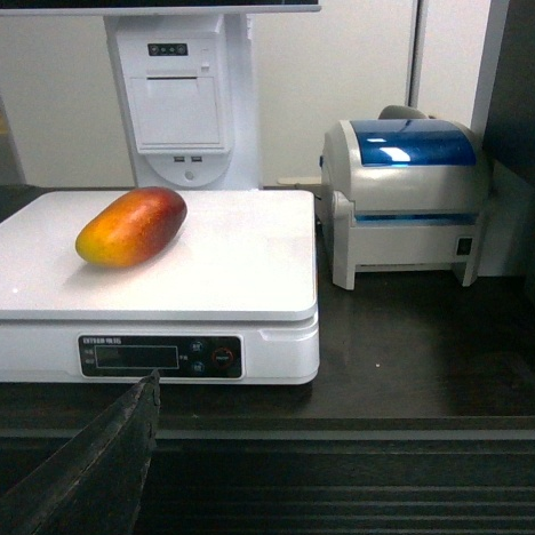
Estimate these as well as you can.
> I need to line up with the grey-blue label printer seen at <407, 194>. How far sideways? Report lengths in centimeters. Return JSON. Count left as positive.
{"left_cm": -10.2}
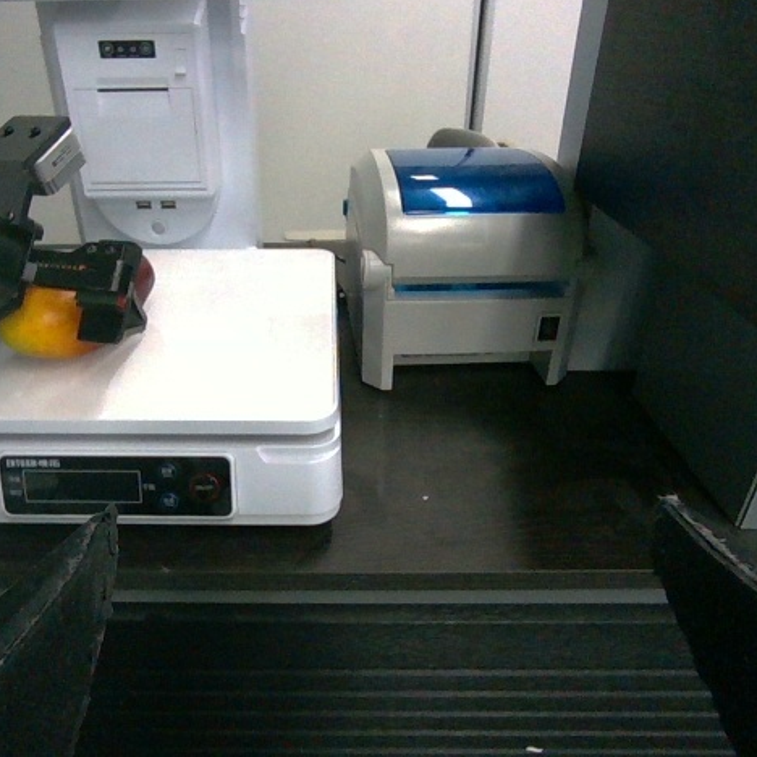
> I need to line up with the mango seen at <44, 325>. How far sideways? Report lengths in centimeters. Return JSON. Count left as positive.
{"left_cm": 17.2}
